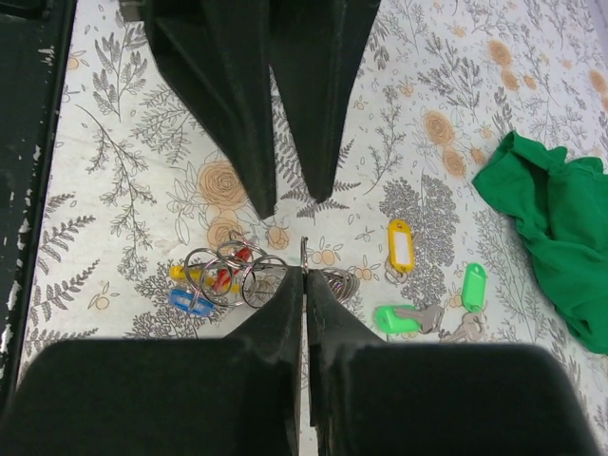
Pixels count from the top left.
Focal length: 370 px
<question>Which horizontal direction in the frame leads the yellow tag at 400,233 to the green cloth at 556,199?</question>
<answer>right</answer>
<question>Looking at the blue tag at 180,298, would the green cloth at 556,199 have to come closer to the camera or go farther from it to end up there?</question>
<answer>closer</answer>
<question>To place the yellow tag at 400,233 at the blue tag at 180,298, which direction across the image would it travel, left or right?</question>
<answer>left</answer>
<question>To bring the red-tagged key to the green cloth at 556,199, is the motion to the right or to the left in the image?</question>
<answer>right</answer>
<question>Would a 20 cm advance of the gripper leave its fingertips short of the spot where they're even with the red-tagged key? Answer yes or no.</question>
<answer>no</answer>
